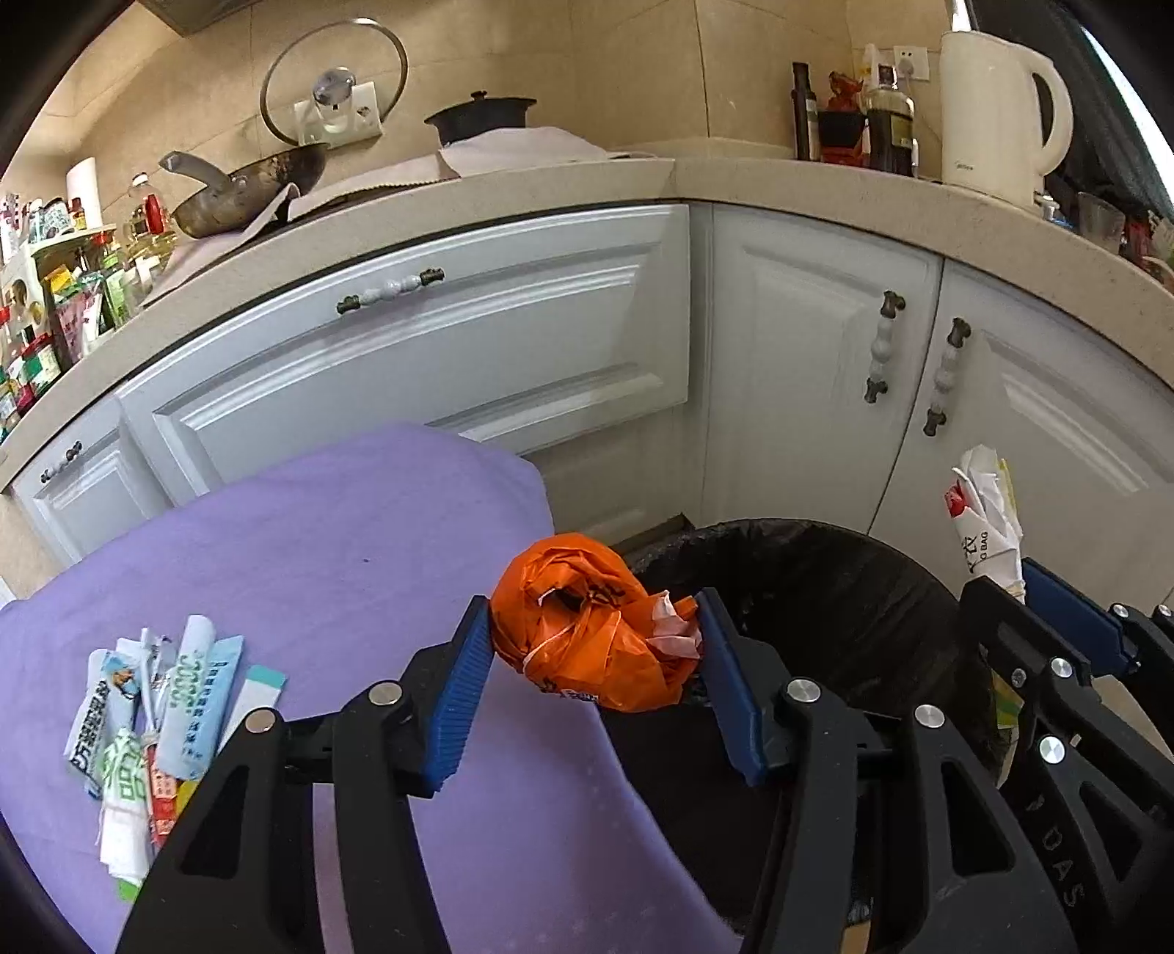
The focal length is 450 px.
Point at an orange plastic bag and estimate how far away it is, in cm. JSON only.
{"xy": [577, 624], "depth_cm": 10.4}
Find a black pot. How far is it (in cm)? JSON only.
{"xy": [483, 114], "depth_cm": 54.1}
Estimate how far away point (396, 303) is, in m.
0.430
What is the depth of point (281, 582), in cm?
19.5
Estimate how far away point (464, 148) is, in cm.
47.8
